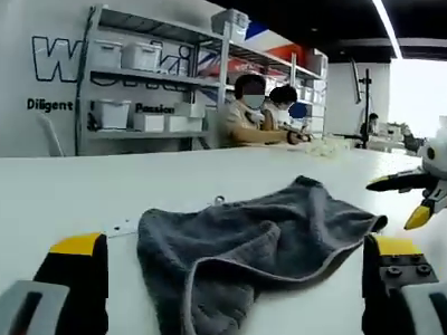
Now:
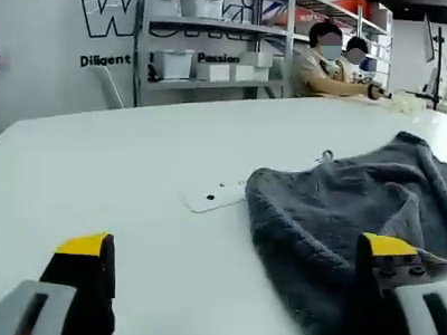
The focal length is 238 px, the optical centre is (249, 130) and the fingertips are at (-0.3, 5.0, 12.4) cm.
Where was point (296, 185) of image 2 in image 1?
[181, 222]
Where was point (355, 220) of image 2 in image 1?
[219, 247]
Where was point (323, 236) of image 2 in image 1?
[185, 257]
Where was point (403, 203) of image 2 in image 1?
[261, 236]
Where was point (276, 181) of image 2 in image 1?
[162, 218]
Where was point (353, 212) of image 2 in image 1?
[219, 242]
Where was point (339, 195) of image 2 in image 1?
[215, 231]
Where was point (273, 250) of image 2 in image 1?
[148, 263]
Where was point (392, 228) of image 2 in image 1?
[236, 253]
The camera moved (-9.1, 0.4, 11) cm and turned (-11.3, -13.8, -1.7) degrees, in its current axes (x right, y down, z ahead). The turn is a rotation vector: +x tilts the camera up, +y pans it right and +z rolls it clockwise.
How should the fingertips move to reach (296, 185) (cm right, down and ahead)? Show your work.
In image 1: (181, 222)
Lens distortion: too large to triangulate
Depth by eye ≈ 29.8 cm
Right of the camera ≈ 6.1 cm
Down from the camera ≈ 7.2 cm
Offset = (right, down, depth) − fingertips = (6.1, 7.2, 29.8) − (-0.3, 5.0, 12.4) = (6.4, 2.2, 17.4) cm
Between the fingers? no
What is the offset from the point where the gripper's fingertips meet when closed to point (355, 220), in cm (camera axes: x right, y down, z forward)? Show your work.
In image 1: (219, 247)
Lens distortion: too large to triangulate
Depth by eye ≈ 22.9 cm
Right of the camera ≈ 11.7 cm
Down from the camera ≈ 9.9 cm
Offset = (right, down, depth) − fingertips = (11.7, 9.9, 22.9) − (-0.3, 5.0, 12.4) = (12.0, 4.9, 10.5) cm
Between the fingers? no
